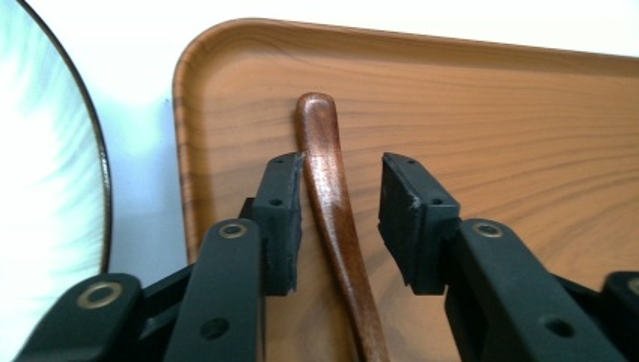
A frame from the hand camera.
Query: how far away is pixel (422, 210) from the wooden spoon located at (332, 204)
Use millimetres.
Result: about 39 mm
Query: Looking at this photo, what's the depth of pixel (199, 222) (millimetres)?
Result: about 94 mm
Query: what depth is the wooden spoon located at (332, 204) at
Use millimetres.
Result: about 109 mm
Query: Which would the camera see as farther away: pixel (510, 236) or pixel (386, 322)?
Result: pixel (386, 322)
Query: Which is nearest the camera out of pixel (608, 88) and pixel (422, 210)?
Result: pixel (422, 210)
